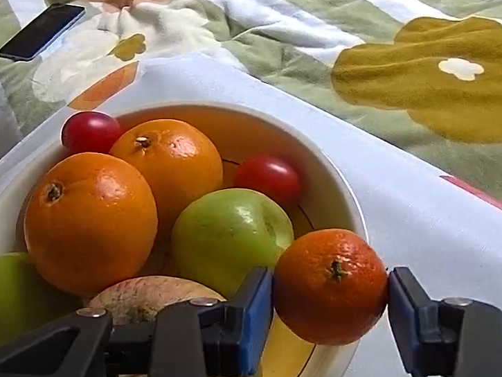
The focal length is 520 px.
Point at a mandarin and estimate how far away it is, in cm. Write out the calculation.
Position in the image: (331, 285)
Endpoints: (330, 229), (330, 345)
Span in the image = 345 - 229 = 116 px
Real span: about 3.3 cm
Depth = focal length * real span / span in the image = 520 * 3.3 / 116 = 14.8 cm
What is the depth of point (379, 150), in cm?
30.9
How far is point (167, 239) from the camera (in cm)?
22.4
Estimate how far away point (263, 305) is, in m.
0.125
